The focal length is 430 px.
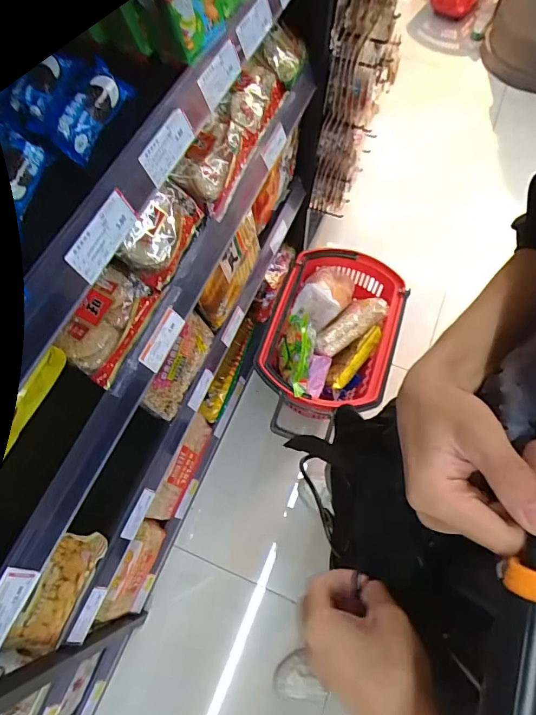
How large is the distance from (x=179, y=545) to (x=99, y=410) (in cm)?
79.6

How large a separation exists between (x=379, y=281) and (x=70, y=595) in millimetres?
1036

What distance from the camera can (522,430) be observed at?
0.847 ft

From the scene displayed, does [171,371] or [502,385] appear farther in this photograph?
[171,371]

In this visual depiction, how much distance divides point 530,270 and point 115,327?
1.681 ft

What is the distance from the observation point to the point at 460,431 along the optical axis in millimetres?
239

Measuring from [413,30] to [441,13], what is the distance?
149mm

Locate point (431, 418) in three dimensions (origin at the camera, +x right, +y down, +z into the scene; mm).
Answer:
(98, 36, 259)

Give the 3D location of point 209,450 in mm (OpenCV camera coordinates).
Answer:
(-167, 267, 1241)

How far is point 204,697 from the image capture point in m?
1.267

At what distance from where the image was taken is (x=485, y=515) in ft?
0.731

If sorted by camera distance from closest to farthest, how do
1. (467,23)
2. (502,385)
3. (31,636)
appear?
1. (502,385)
2. (31,636)
3. (467,23)

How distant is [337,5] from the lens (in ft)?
2.732

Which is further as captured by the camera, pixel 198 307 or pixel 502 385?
pixel 198 307

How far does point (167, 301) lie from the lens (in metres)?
0.661

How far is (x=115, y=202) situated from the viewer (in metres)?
0.433

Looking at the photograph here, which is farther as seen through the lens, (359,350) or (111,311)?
(359,350)

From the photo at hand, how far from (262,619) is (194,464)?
1.567 feet

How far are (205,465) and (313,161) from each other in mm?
874

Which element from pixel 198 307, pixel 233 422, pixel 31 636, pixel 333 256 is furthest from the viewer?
pixel 233 422

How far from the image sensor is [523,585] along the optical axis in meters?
0.196

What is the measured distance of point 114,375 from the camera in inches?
24.00

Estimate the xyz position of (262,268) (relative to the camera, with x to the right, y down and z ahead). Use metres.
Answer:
(-0.018, -0.283, 1.387)
